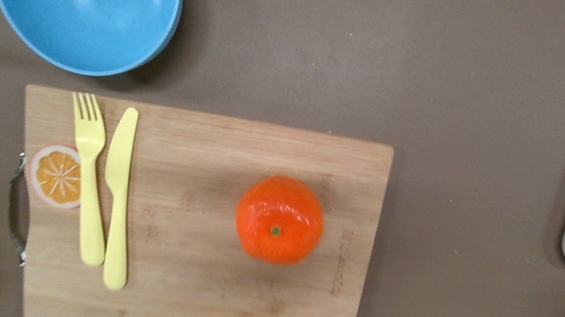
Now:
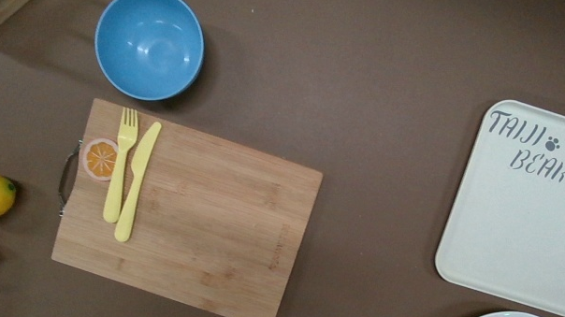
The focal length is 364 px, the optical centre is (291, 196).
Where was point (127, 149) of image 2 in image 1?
[94, 156]
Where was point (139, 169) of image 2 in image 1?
[119, 183]
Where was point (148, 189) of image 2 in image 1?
[138, 210]
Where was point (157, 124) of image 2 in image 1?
[132, 111]
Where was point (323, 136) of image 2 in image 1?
[385, 90]
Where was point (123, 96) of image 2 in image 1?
[67, 75]
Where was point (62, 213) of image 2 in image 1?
[23, 262]
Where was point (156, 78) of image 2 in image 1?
[114, 37]
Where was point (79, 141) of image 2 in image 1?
[21, 155]
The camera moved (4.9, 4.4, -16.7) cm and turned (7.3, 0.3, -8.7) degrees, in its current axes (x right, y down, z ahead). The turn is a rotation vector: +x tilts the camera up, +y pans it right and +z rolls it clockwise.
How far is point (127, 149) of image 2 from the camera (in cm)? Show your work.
In image 1: (94, 156)
Lens distortion: small
With the camera's turn undone = (94, 156) rotated by (-7.3, -0.3, 8.7) degrees = (98, 173)
Disparity in x = 98 − 127 = -29 px
Pixels from centre = 98 − 291 = -193 px
Depth = (focal length × move right − pixels from centre × move ahead) / disparity = (364 × 4.9 − (-193) × (-16.7)) / (-29) = (1783.6 − 3223.1) / (-29) = -1439.5 / (-29) = 49.6 cm
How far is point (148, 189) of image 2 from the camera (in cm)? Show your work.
In image 1: (138, 210)
Lens distortion: small
With the camera's turn undone = (138, 210) rotated by (-7.3, -0.3, 8.7) degrees = (130, 233)
Disparity in y = 233 − 189 = 44 px
Pixels from centre = 233 − 196 = 37 px
Depth = (focal length × move down − pixels from centre × move ahead) / disparity = (364 × 4.4 − 37 × (-16.7)) / 44 = (1601.6 − (-617.9)) / 44 = 2219.5 / 44 = 50.4 cm
